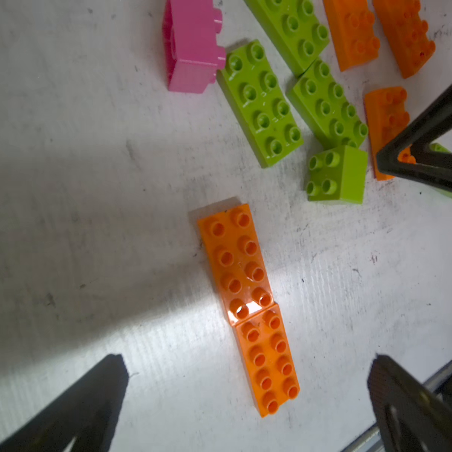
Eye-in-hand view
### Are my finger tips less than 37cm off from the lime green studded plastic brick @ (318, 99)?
Yes.

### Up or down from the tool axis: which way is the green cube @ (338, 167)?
Up.

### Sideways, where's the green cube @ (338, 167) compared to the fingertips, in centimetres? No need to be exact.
Right: 6cm.

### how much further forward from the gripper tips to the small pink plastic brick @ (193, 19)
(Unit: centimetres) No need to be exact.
8cm.

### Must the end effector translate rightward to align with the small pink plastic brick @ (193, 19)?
No.

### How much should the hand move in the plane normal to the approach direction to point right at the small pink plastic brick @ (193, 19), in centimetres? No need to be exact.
Left: 2cm / up: 11cm.

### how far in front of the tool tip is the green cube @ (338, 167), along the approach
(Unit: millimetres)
90mm.

